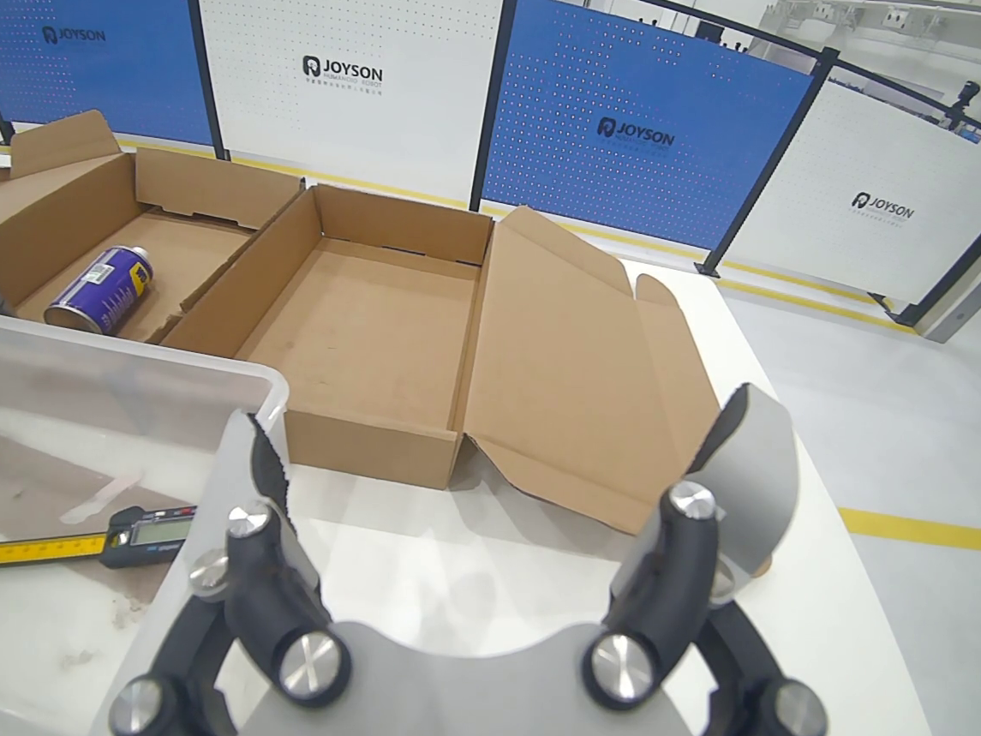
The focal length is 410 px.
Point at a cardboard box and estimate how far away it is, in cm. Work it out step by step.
Location: (409, 327)
Edges: (207, 292), (715, 398)
Apparent size = sqrt((715 - 207)^2 + (398 - 292)^2) = 519 px
Actual size: about 47.6 cm
Distance = focal length * actual size / apparent size = 410 * 47.6 / 519 = 37.6 cm
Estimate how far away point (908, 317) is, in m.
2.36
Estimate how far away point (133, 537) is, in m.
0.23
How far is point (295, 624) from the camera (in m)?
0.07
